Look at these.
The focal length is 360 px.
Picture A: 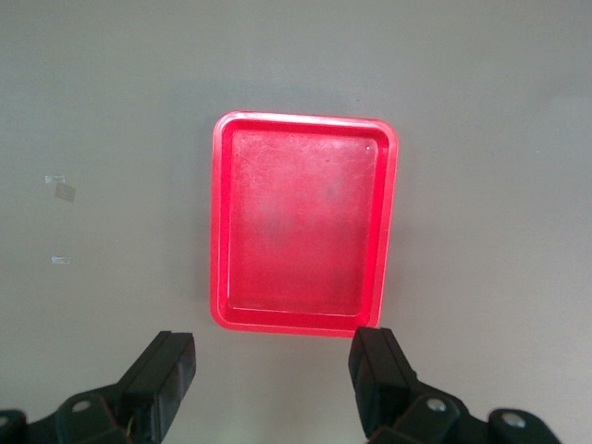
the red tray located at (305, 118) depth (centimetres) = 50.7
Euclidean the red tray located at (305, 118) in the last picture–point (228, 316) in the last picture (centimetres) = 32.4
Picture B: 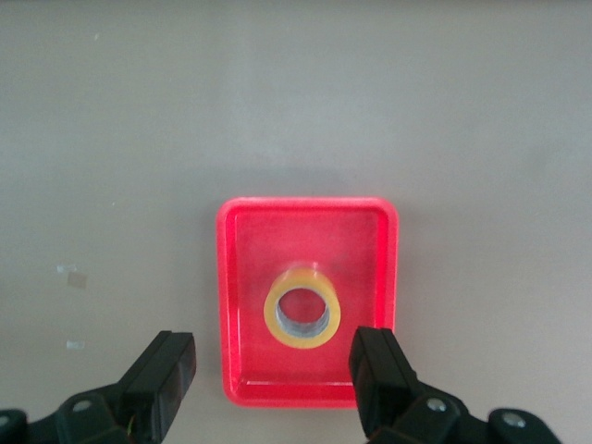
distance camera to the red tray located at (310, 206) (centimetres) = 52.5
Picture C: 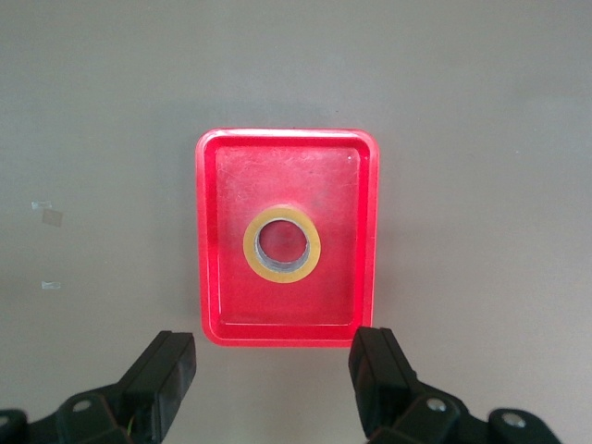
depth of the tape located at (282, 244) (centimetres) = 56.1
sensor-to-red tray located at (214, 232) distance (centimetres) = 54.8
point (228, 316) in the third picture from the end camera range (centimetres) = 56.3
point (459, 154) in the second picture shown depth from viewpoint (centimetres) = 52.5
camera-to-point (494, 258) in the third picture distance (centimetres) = 56.0
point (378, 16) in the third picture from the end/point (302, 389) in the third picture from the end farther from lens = point (302, 389) in the third picture from the end
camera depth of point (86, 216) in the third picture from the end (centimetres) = 56.2
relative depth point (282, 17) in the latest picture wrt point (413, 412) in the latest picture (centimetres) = 39.9
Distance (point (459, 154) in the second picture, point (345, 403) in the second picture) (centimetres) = 42.2
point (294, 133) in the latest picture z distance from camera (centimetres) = 51.4
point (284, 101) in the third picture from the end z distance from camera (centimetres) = 52.3
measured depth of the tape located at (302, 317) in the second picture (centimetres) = 56.9
